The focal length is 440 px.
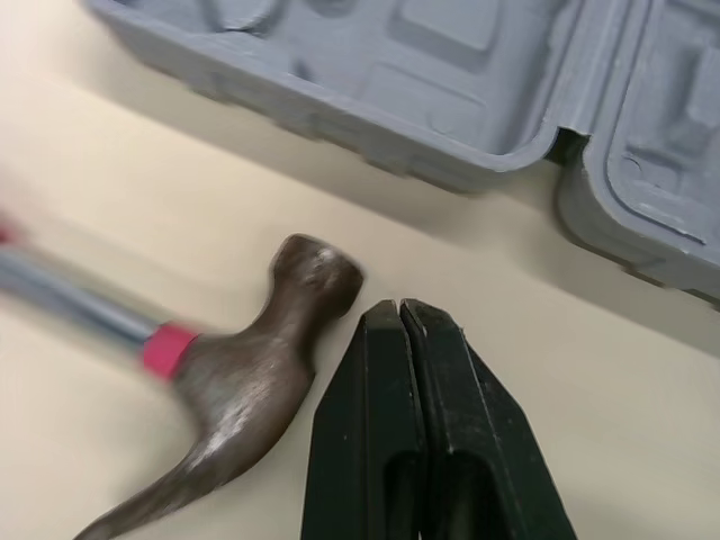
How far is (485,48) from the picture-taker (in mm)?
119

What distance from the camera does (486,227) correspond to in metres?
0.114

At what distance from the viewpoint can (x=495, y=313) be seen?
0.358ft

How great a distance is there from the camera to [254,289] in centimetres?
10.5

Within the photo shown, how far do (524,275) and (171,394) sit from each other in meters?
0.088

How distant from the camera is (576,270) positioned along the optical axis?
0.113 meters

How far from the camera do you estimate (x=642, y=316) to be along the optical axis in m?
0.112

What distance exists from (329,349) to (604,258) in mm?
75

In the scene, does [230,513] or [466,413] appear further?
[230,513]

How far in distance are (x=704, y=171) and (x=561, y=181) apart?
1.50 inches

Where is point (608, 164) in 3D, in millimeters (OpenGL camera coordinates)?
(55, 24, -98)

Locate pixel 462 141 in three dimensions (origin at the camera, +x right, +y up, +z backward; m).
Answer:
(0.026, 0.033, -0.112)

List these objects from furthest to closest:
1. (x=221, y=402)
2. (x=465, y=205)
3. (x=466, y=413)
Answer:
(x=465, y=205)
(x=221, y=402)
(x=466, y=413)

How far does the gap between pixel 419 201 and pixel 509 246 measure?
26 millimetres

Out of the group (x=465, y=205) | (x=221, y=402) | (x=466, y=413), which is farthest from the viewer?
(x=465, y=205)

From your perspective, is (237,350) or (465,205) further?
(465,205)

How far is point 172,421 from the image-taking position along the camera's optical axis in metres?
0.095

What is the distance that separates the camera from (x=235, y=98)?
11.0 cm

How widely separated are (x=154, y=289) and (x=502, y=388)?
7.8cm

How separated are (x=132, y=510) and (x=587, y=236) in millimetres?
114

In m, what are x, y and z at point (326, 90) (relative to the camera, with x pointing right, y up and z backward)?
(-0.008, 0.039, -0.097)

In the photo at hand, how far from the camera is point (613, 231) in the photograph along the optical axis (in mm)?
99
